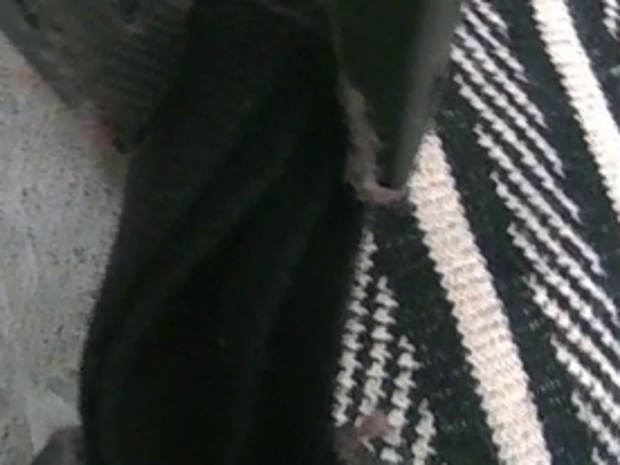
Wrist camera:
Measured from the camera, the point at (138, 14) is 93 mm away.
Measured from the camera, the point at (21, 459) is 98 mm away.
The point at (129, 387) is at a depth of 93 mm.
Looking at the point at (553, 371) and the point at (37, 28), what sits nearer the lens is the point at (37, 28).
The scene depth at the point at (122, 275) is 96 mm.
From where the picture was taken, the point at (234, 304) is about 97 mm away.
As the crow flies, the point at (553, 371) to the point at (122, 275) is 68 mm.
Straight-line distance, the point at (21, 459) to the point at (138, 14): 52 mm.
